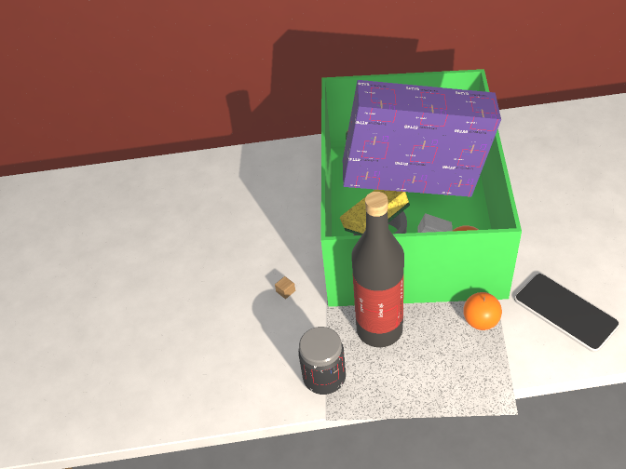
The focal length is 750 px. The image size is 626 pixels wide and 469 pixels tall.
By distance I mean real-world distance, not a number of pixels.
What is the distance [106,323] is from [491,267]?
0.64m

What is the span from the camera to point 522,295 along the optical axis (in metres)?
1.23

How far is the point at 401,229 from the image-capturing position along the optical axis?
50.69 inches

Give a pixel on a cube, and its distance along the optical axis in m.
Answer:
(285, 288), 1.260 m

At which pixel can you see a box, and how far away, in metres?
(418, 138), 1.157 metres

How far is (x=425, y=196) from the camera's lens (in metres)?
1.40

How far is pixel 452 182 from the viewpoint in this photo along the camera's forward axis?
4.041 feet

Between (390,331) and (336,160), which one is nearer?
(390,331)

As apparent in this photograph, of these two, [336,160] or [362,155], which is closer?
[362,155]

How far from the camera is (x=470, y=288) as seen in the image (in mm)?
1213

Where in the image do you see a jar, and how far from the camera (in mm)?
[321, 360], 1076 mm

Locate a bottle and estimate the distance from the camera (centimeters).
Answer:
(378, 277), 105.9 centimeters

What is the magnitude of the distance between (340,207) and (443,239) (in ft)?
1.04

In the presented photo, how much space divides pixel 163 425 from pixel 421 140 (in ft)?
1.92

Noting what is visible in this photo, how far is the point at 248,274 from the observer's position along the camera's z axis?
131.6 cm

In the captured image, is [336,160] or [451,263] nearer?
[451,263]

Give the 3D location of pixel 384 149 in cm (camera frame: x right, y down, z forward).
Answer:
(11.2, -13.4, 117.6)

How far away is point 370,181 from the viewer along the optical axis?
1232 mm

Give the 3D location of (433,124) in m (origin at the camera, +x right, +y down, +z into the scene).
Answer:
(0.183, -0.168, 1.135)

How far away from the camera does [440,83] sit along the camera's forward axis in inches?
54.71

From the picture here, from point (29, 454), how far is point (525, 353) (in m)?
0.77
